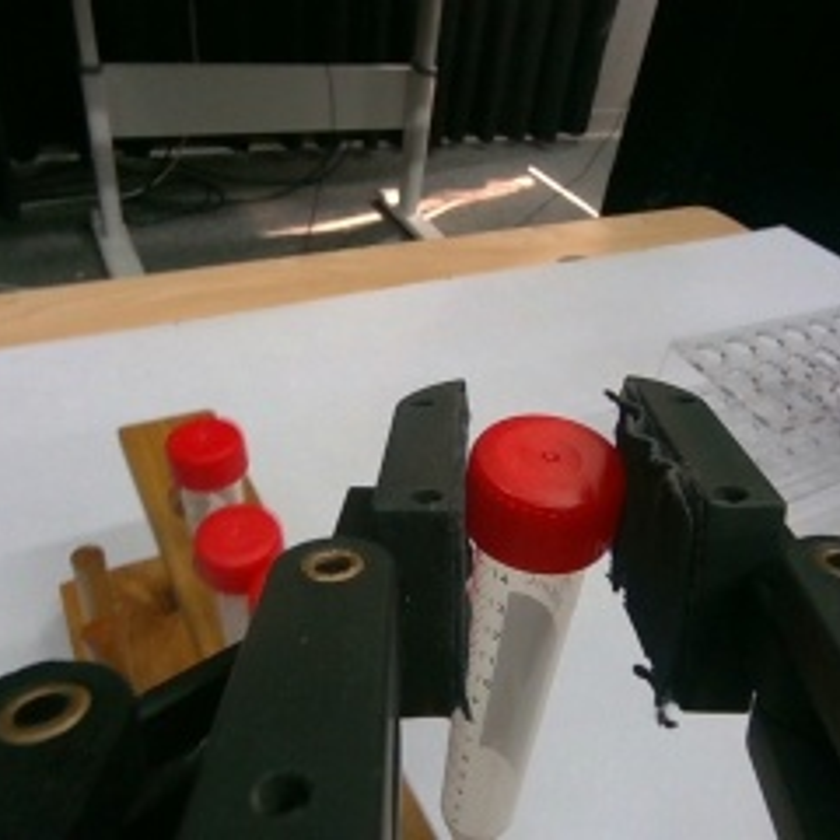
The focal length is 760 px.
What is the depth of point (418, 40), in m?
1.777
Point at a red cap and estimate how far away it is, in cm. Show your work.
Position in the image: (208, 442)
Edge pixels: (169, 461), (244, 446)
Size in pixels = sqrt((244 - 169)^2 + (461 - 446)^2) = 76 px
Real size: about 2.0 cm
Distance = focal length * real size / size in pixels = 760 * 2.0 / 76 = 20.0 cm
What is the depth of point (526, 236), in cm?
70.4
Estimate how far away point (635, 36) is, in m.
2.732
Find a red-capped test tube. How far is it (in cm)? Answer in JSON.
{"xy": [547, 484], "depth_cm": 8.9}
